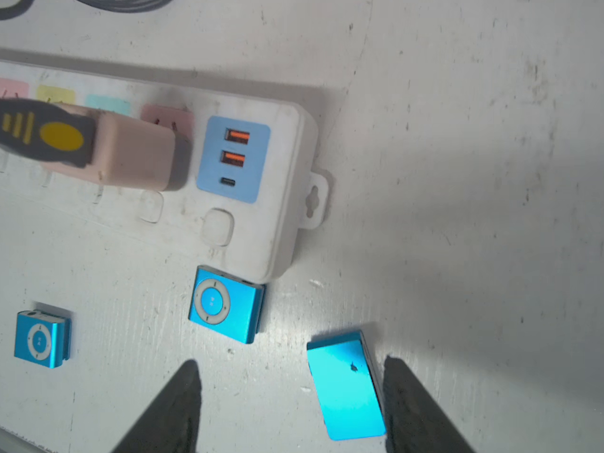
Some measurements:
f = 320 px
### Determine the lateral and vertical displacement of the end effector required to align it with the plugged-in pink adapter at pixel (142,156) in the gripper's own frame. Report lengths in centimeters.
Left: 5.2 centimeters, up: 4.2 centimeters.

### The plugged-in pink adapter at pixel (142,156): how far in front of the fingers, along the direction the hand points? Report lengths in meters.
~0.058 meters.

